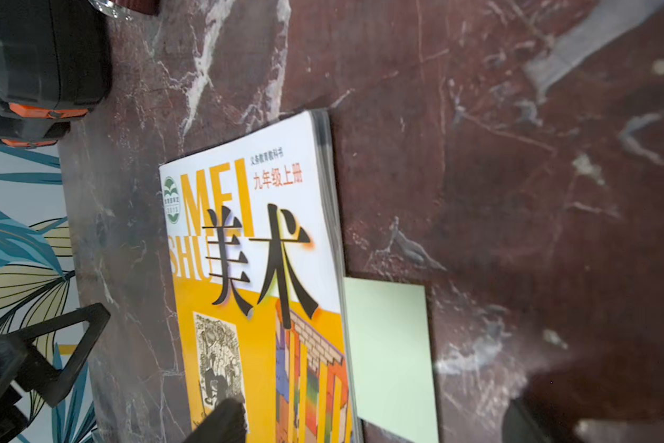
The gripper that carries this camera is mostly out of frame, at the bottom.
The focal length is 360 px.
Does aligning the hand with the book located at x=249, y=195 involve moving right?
No
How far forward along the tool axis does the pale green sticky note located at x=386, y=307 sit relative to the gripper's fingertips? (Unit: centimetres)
I'd say 4 centimetres.
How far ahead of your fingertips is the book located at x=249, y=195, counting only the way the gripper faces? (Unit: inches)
Something like 4 inches.
